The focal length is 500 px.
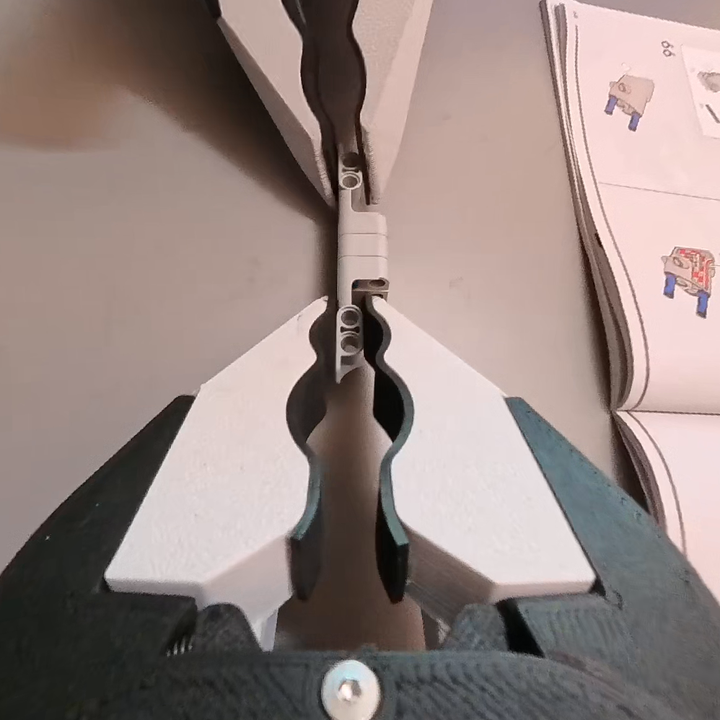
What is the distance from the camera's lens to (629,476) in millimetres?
169

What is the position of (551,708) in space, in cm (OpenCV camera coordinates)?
(1.9, 3.4, 5.0)

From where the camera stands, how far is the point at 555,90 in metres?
0.22

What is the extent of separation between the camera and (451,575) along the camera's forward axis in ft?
0.22

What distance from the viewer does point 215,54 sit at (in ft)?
0.62

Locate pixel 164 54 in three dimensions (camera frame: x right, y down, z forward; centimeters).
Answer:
(-7.5, -11.7, 18.5)

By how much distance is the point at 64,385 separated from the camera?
0.14m

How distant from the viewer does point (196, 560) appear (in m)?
0.07

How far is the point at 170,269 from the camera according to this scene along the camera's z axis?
0.16 m

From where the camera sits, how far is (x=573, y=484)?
0.258 feet

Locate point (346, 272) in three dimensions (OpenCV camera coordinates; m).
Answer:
(-0.005, -0.027, 0.148)

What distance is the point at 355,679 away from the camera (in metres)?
0.05
